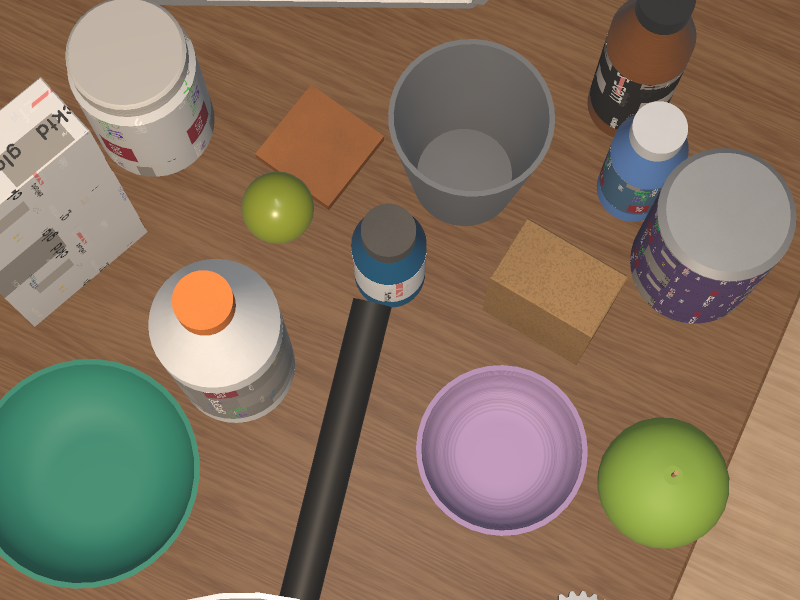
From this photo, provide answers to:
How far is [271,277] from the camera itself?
927mm

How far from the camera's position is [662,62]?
836 mm

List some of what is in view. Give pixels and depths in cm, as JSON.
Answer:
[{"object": "tile", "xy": [320, 146], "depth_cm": 93.8}, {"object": "ball", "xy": [277, 207], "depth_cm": 89.3}]

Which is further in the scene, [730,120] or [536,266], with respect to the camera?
[730,120]

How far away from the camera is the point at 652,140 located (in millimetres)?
834

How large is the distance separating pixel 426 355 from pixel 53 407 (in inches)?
8.62

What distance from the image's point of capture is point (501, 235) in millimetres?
933

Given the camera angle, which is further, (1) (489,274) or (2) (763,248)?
(1) (489,274)

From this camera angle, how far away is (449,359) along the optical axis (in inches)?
36.03

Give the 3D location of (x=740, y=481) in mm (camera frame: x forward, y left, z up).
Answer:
(1730, -380, -203)

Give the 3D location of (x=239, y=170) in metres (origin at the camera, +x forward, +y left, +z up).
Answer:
(0.943, 0.098, 0.079)

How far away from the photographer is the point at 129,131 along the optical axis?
858mm

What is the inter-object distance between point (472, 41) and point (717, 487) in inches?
10.93

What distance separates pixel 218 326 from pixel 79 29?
0.661 ft

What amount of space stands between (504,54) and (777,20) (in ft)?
0.70

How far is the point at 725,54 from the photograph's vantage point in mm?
960

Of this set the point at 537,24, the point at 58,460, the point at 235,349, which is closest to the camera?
the point at 235,349

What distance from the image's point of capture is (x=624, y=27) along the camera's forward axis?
83.4cm
